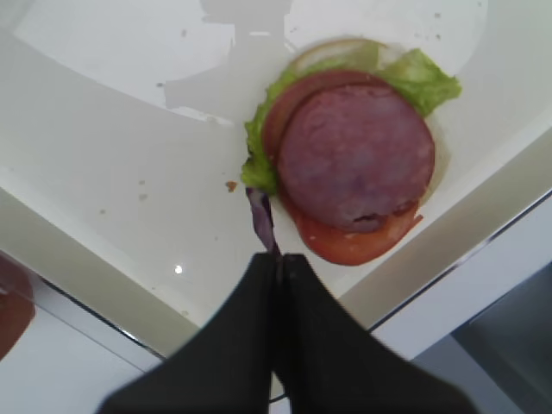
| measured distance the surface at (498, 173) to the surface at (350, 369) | 0.180 m. |
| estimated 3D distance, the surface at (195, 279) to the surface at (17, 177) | 0.099 m. |
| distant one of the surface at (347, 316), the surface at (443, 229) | The surface at (443, 229). |
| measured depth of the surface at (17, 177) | 0.200 m. |
